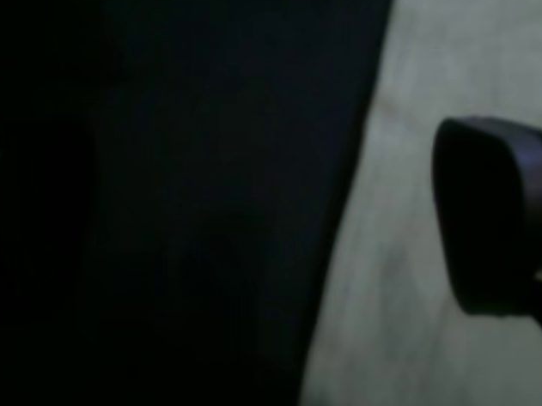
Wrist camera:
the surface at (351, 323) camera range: 19.9 centimeters.
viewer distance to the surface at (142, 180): 19.6 centimeters.
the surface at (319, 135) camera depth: 20.4 centimeters.
